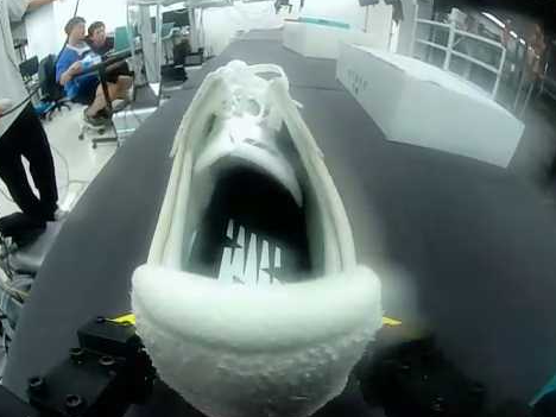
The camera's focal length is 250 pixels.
Which of the spot at pixel (286, 378) and the spot at pixel (360, 229) is the camera farther from? -> the spot at pixel (360, 229)
What's the z-distance of the spot at pixel (115, 31) from the camera? I need it in centimetres. -> about 133.0 centimeters
Give the range difference of the spot at pixel (218, 35) relative to the spot at pixel (307, 364). I need it in centimetres. -> about 321.0 centimeters
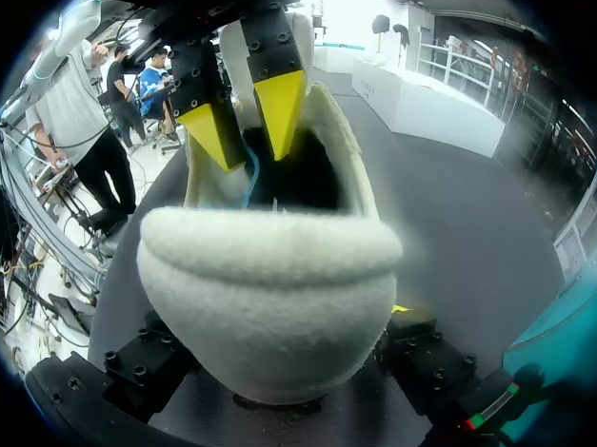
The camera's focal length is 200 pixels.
Which of the spot at pixel (182, 112) and the spot at pixel (145, 180) is the camera farther from? -> the spot at pixel (145, 180)
What's the z-distance of the spot at pixel (375, 114) from the camera? I need it in centimetres. -> about 35.0 centimeters
Give the range difference of the spot at pixel (405, 194) relative to the spot at pixel (420, 289). I need it in centimetres. -> about 6.6 centimeters
